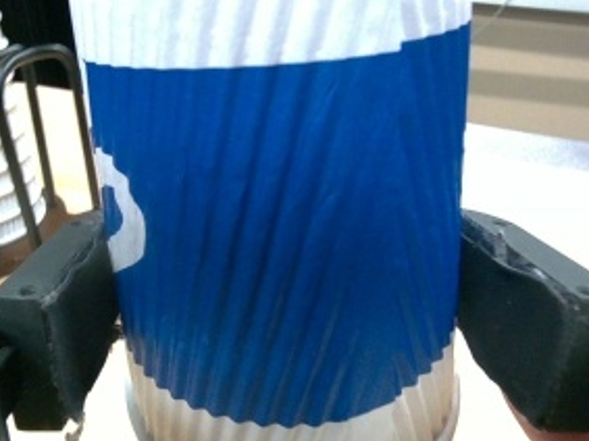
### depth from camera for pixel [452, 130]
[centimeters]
~6.4 cm

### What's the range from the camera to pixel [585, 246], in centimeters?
~35.8 cm

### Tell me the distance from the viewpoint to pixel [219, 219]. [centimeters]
~5.7 cm

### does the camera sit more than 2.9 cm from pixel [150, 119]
yes

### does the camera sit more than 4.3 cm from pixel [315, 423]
yes

